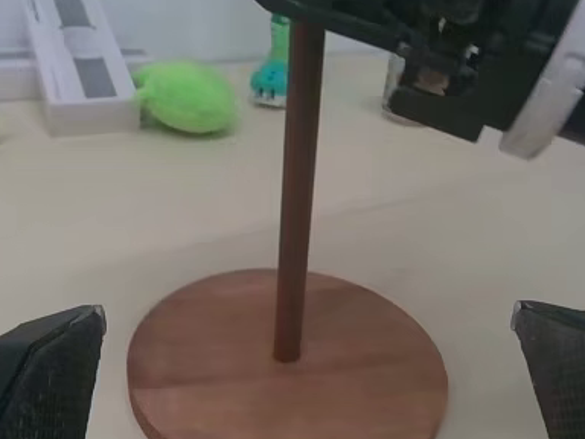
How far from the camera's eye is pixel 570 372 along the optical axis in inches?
3.38

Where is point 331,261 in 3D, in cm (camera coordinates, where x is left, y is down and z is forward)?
(-2.2, 2.4, 34.4)

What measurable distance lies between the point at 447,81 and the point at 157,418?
0.499 feet

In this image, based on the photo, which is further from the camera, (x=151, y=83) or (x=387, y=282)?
(x=151, y=83)

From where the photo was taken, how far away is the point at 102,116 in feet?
1.677

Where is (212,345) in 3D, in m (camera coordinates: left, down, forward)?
(0.034, 0.054, 0.253)

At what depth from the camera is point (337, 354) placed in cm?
25.5

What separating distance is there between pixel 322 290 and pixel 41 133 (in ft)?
1.083

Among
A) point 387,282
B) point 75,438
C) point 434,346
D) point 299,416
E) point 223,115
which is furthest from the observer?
point 223,115

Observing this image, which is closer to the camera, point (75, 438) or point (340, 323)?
point (75, 438)

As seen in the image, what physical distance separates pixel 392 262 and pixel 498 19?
0.212 m

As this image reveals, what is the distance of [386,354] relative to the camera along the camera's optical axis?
259 mm

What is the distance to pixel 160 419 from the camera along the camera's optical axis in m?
0.216

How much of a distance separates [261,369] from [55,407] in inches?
6.75

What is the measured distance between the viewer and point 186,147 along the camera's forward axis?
19.56 inches

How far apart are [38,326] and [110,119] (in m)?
0.461

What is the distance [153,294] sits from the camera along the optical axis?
308 mm

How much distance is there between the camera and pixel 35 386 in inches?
2.75

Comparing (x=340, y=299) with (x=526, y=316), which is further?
(x=340, y=299)

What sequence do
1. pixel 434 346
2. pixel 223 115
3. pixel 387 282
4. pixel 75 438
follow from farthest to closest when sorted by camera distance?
pixel 223 115 > pixel 387 282 > pixel 434 346 > pixel 75 438

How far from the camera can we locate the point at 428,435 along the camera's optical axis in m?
0.224

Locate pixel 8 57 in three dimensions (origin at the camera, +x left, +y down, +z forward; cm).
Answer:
(28.0, -16.1, 58.9)
